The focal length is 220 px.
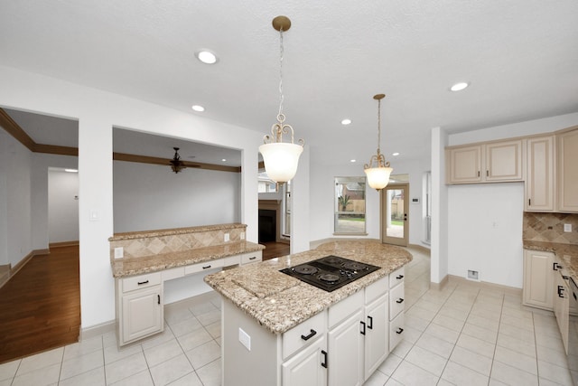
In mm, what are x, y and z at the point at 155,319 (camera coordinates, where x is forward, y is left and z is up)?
(2283, 1390, -1319)

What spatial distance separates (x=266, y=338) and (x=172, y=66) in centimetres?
219

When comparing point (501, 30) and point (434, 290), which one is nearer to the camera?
point (501, 30)

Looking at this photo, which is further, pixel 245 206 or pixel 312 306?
pixel 245 206

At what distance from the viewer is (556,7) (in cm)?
128

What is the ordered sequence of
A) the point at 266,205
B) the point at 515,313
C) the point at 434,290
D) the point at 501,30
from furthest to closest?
the point at 266,205
the point at 434,290
the point at 515,313
the point at 501,30

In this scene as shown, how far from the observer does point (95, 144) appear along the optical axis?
2.30m

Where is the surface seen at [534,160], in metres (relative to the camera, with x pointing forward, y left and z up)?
(3.00, -3.36, 0.45)

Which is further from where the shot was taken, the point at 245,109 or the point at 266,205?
the point at 266,205

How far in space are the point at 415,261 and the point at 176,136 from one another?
5.54 m

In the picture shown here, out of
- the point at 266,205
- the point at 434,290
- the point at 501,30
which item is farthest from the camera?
the point at 266,205

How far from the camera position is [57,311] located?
2809mm

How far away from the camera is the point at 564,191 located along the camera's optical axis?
9.05 feet

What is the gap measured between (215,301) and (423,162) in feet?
20.0

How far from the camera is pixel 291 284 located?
1490 millimetres

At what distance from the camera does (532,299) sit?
9.39ft

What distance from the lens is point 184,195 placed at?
7070 mm

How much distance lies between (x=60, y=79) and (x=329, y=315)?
125 inches

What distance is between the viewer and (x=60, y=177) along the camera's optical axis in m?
6.63

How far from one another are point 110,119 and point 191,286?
7.51 feet

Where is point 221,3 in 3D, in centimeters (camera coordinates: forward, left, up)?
(126, 39, 109)

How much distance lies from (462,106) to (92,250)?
4.52 metres

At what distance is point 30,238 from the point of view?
17.1ft
